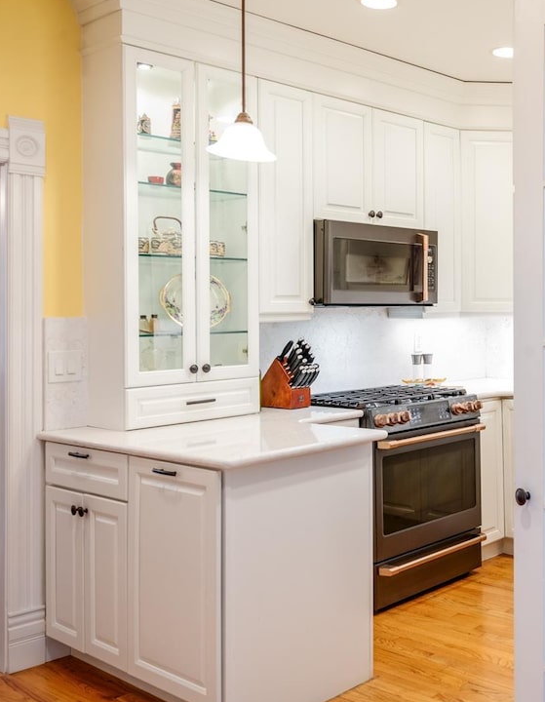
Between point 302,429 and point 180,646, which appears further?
point 302,429

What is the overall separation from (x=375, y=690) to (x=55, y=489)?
4.49 ft

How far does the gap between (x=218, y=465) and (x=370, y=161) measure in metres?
2.16

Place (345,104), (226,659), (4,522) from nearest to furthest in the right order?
1. (226,659)
2. (4,522)
3. (345,104)

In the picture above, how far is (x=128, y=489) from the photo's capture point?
2.77 meters

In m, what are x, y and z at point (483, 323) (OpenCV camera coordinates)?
(1.38, -0.18, 5.36)

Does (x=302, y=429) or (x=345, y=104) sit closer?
(x=302, y=429)

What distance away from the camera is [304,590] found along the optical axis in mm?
2744

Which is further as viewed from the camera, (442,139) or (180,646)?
(442,139)

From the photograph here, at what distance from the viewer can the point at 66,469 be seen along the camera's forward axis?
9.94 feet

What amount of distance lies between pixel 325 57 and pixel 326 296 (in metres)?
1.12

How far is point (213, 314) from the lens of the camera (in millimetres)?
3371

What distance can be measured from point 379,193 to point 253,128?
1.46m

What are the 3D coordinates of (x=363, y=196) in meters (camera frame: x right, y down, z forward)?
(0.45, -0.76, 4.03)

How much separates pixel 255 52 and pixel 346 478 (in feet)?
6.09

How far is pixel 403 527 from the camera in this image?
3.71m

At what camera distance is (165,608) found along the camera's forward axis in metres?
2.64

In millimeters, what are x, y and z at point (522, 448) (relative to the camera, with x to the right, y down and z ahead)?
(624, 245, 2060)

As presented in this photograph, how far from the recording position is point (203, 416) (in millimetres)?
3333

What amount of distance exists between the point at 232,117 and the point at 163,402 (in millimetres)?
1230

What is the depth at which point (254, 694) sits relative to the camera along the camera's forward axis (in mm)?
2563

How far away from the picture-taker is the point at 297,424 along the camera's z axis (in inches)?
127

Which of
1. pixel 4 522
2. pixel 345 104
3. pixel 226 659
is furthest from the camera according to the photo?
pixel 345 104
